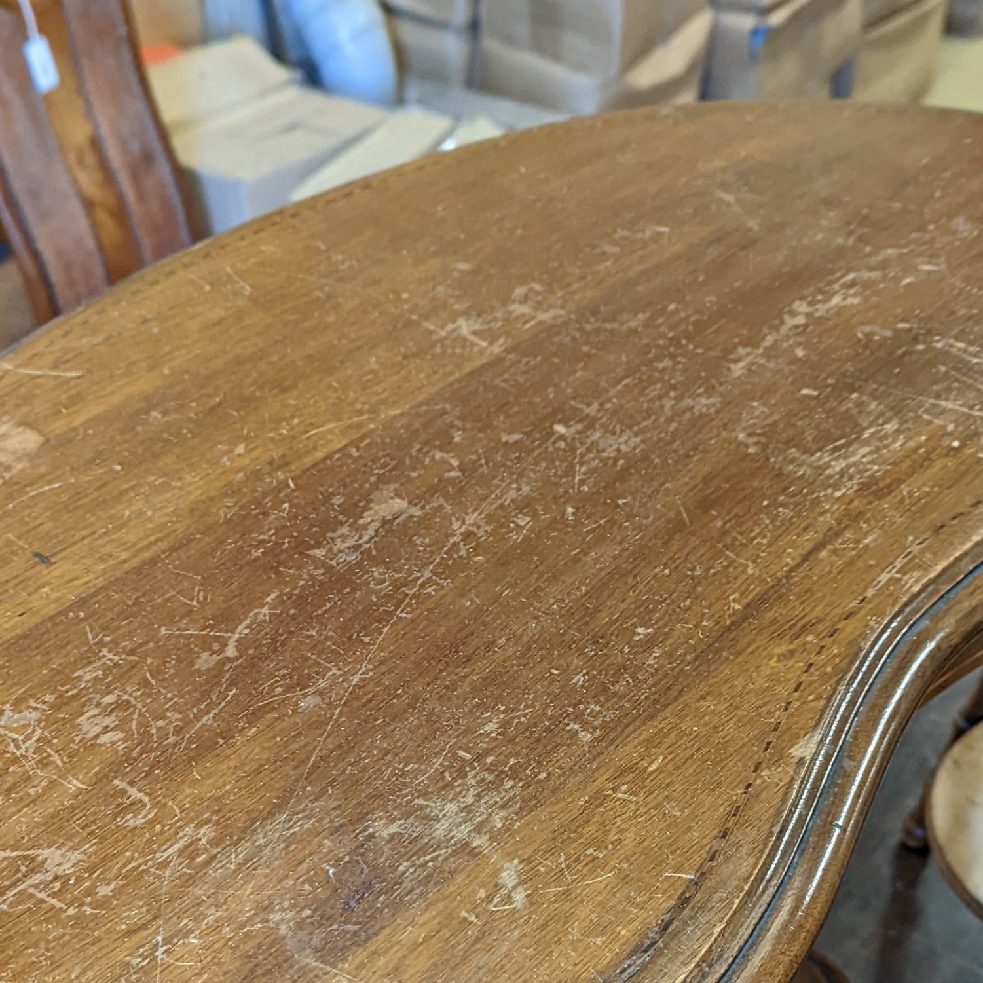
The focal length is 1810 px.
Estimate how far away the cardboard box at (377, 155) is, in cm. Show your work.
Endpoints: (294, 187), (452, 127)
Actual size ≈ 27.8 cm
Apparent size = √((452 - 294)² + (187 - 127)²) = 169 px
Distance = focal length · actual size / apparent size = 1810 · 27.8 / 169 = 297.7 cm
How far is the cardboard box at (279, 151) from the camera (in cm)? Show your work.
Endpoints: (189, 194), (382, 110)
Actual size ≈ 34.5 cm
Apparent size = √((382 - 189)² + (194 - 110)²) = 210 px
Distance = focal length · actual size / apparent size = 1810 · 34.5 / 210 = 297.4 cm
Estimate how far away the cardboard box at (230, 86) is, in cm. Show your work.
Endpoints: (162, 121), (296, 72)
Actual size ≈ 24.4 cm
Apparent size = √((296 - 162)² + (121 - 72)²) = 143 px
Distance = focal length · actual size / apparent size = 1810 · 24.4 / 143 = 308.8 cm
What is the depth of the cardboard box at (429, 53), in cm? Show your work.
Endpoints: (393, 46), (471, 46)
Actual size ≈ 14.4 cm
Apparent size = 471 - 393 = 78 px
Distance = focal length · actual size / apparent size = 1810 · 14.4 / 78 = 334.2 cm
